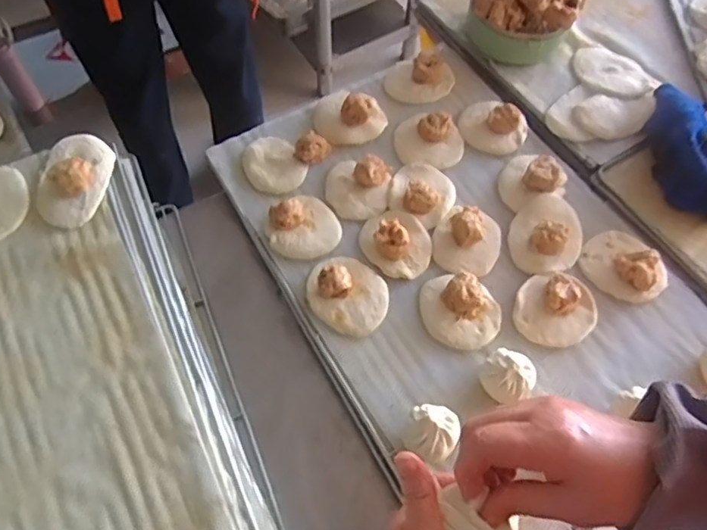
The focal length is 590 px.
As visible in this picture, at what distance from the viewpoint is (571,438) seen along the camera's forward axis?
1.096ft

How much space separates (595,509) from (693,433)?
68mm

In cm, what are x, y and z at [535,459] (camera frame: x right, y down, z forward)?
(10.3, 11.1, 34.0)

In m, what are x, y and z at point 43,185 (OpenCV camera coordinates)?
(-0.338, -0.087, 0.634)

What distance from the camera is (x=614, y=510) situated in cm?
33.7

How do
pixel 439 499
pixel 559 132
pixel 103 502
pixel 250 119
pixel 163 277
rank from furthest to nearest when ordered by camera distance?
pixel 250 119, pixel 559 132, pixel 163 277, pixel 103 502, pixel 439 499

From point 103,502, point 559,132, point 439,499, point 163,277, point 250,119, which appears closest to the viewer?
point 439,499

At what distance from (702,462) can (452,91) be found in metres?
0.627

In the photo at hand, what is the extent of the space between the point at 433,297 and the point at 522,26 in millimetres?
411

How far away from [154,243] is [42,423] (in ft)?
0.737

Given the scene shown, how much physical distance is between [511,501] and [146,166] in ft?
3.744

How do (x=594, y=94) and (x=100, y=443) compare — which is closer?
(x=100, y=443)

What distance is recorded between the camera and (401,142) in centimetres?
78.6

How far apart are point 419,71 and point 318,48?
1054 mm

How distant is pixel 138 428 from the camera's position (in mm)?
527

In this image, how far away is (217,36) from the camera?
49.07 inches

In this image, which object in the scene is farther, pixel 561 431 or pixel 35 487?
pixel 35 487

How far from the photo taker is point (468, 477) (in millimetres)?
350

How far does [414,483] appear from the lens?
36.4cm

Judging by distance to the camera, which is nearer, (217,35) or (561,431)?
(561,431)

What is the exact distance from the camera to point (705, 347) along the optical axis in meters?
0.654

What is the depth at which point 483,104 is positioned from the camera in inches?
31.92

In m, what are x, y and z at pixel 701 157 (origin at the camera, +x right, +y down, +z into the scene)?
(0.406, -0.126, 0.696)
